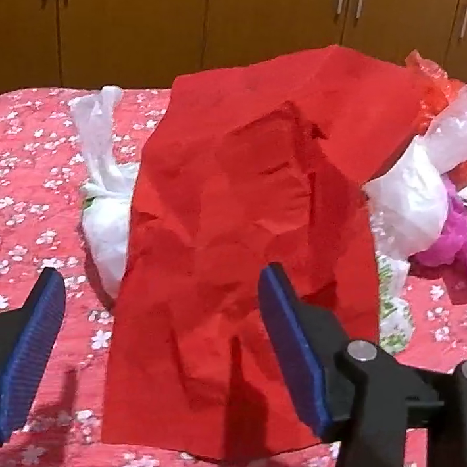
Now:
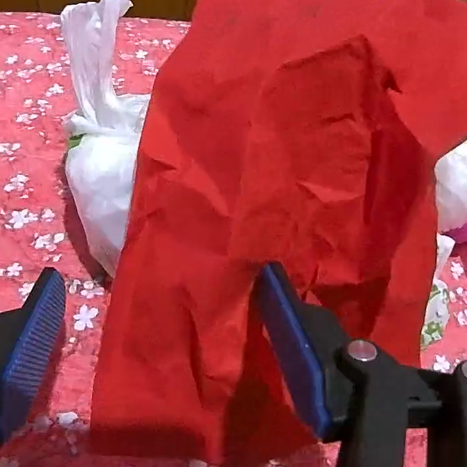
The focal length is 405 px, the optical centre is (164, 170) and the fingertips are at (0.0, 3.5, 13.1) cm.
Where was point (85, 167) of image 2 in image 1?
[96, 222]
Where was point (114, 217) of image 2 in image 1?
[117, 258]
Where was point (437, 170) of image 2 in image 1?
[386, 200]
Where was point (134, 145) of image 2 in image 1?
[129, 203]
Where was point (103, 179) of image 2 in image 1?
[108, 231]
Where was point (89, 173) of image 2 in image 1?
[98, 226]
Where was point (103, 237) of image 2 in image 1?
[110, 274]
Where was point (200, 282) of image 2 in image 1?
[181, 302]
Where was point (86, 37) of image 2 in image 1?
[91, 122]
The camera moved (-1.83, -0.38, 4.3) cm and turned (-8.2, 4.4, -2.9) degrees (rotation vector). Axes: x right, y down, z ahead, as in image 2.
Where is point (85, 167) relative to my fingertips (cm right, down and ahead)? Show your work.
Same point in image 1: (96, 222)
Lens distortion: small
With the camera's turn undone = (96, 222) rotated by (8.2, -4.4, 2.9) degrees = (63, 160)
Shift in x = 63 − 85 = -22 px
Pixels from centre = 63 − 164 = -101 px
Depth = (focal length × move right − pixels from centre × move ahead) ÷ shift = (405 × (-1.83) − (-101) × 4.3) ÷ (-22) = (-741.15 − (-434.3)) ÷ (-22) = -306.85 ÷ (-22) = 13.9 cm
Right of the camera = (x − centre x) × depth ÷ focal length = (85 − 164) × 13.9 ÷ 405 = -2.7 cm
Down from the camera = (y − centre y) × depth ÷ focal length = (167 − 170) × 13.9 ÷ 405 = -0.1 cm
Offset = (right, down, depth) − fingertips = (-2.7, -0.1, 13.9) − (0.0, 3.5, 13.1) = (-2.7, -3.6, 0.8) cm
Between the fingers? no
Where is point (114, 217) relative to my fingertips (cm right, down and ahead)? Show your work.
Same point in image 1: (117, 258)
Lens distortion: small
With the camera's turn undone = (117, 258) rotated by (8.2, -4.4, 2.9) degrees = (83, 196)
Shift in x = 83 − 114 = -31 px
Pixels from centre = 83 − 164 = -81 px
Depth = (focal length × move right − pixels from centre × move ahead) ÷ shift = (405 × (-1.83) − (-81) × 4.3) ÷ (-31) = (-741.15 − (-348.3)) ÷ (-31) = -392.85 ÷ (-31) = 12.7 cm
Right of the camera = (x − centre x) × depth ÷ focal length = (114 − 164) × 12.7 ÷ 405 = -1.6 cm
Down from the camera = (y − centre y) × depth ÷ focal length = (217 − 170) × 12.7 ÷ 405 = 1.5 cm
Offset = (right, down, depth) − fingertips = (-1.6, 1.5, 12.7) − (0.0, 3.5, 13.1) = (-1.6, -2.0, -0.4) cm
Between the fingers? no
